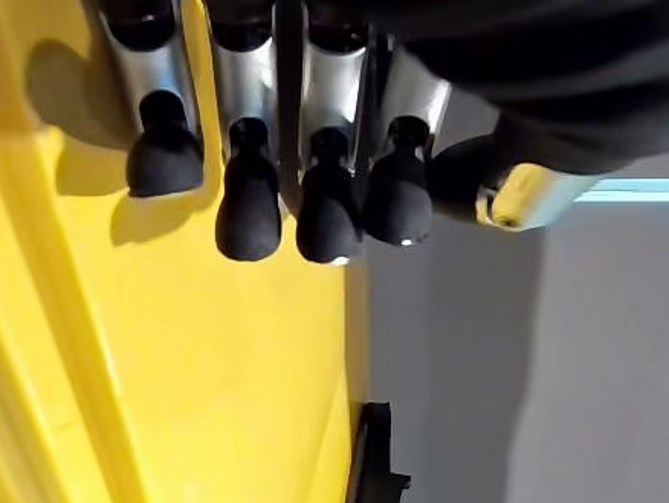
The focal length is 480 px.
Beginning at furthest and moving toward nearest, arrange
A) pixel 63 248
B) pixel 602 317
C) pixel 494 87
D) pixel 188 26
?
pixel 602 317 > pixel 188 26 > pixel 63 248 > pixel 494 87

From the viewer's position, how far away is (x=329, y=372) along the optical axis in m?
0.304

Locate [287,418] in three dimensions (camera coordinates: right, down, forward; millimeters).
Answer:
(-22, 78, 219)

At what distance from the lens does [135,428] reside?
0.337ft

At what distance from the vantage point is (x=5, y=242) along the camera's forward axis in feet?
0.250

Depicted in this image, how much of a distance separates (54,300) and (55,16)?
0.052 metres

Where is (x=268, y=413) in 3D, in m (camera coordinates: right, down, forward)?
(-0.028, 0.067, 0.193)

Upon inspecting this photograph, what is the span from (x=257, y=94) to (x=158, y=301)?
0.054m

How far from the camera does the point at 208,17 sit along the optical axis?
0.314 feet

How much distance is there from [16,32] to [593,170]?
9.8 centimetres

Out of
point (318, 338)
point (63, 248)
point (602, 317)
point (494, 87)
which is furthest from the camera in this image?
point (602, 317)

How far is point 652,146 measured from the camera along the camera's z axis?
2.70 inches

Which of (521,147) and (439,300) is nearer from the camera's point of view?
(521,147)

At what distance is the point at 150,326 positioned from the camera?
10.9 cm

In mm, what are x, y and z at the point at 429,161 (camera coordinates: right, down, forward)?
(21, -20, 109)

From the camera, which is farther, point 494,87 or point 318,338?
point 318,338

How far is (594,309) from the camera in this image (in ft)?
2.325

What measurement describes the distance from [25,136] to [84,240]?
0.021 meters

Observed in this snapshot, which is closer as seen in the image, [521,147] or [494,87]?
[494,87]

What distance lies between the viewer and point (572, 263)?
2.278ft

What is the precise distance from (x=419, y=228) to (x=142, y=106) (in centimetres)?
6.1

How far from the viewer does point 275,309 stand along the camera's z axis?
200 millimetres
